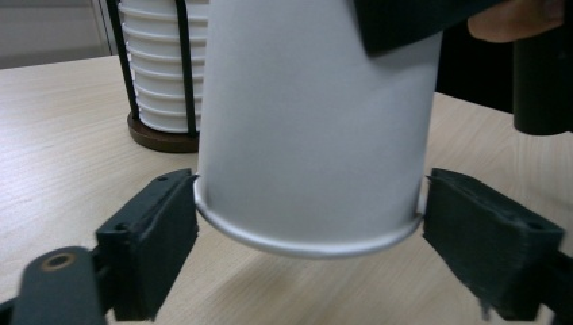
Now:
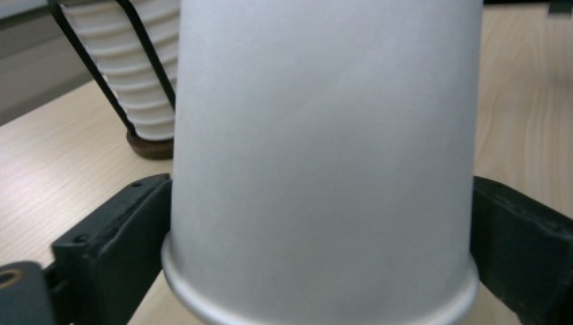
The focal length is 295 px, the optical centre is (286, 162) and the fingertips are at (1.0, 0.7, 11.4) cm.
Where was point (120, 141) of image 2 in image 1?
[119, 121]
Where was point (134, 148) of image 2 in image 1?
[132, 131]
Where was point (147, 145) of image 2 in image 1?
[147, 132]
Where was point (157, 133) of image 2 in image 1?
[161, 123]
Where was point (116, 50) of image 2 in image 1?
[152, 36]
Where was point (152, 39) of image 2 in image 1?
[190, 38]
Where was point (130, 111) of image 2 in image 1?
[141, 95]
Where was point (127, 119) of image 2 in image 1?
[135, 102]
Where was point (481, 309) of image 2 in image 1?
out of view
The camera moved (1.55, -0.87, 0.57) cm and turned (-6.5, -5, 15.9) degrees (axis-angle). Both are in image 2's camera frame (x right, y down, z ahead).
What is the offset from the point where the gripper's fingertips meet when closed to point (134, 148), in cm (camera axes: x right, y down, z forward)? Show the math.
Same point in image 1: (132, 131)
Lens distortion: small
With the camera's turn undone = (132, 131) rotated by (6.5, 5, -15.9) degrees = (155, 138)
Parallax in x = 155 - 134 = 21 px
Pixels from centre = 155 - 286 = -131 px
Depth = (focal length * move right - pixels from centre * move ahead) / parallax = (295 * 1.55 - (-131) * 0.57) / 21 = (457.25 - (-74.67)) / 21 = 531.92 / 21 = 25.3 cm
Right of the camera: about -13.2 cm
Down from the camera: about -1.3 cm
From the fingertips = (right, down, depth) - fingertips = (-13.2, -1.3, 25.3) - (1.0, 0.7, 11.4) = (-14.2, -2.0, 13.9) cm
Would the fingertips close on that exact spot? no
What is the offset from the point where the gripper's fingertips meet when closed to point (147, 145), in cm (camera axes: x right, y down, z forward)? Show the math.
Same point in image 1: (147, 132)
Lens distortion: small
With the camera's turn undone = (147, 132) rotated by (6.5, 5, -15.9) degrees = (168, 135)
Parallax in x = 168 - 147 = 21 px
Pixels from centre = 168 - 286 = -118 px
Depth = (focal length * move right - pixels from centre * move ahead) / parallax = (295 * 1.55 - (-118) * 0.57) / 21 = (457.25 - (-67.26)) / 21 = 524.51 / 21 = 25.0 cm
Right of the camera = (x - centre x) * depth / focal length = (147 - 286) * 25.0 / 295 = -11.8 cm
Down from the camera = (y - centre y) * depth / focal length = (145 - 162) * 25.0 / 295 = -1.4 cm
From the fingertips = (right, down, depth) - fingertips = (-11.8, -1.4, 25.0) - (1.0, 0.7, 11.4) = (-12.8, -2.1, 13.6) cm
Would the fingertips close on that exact spot? no
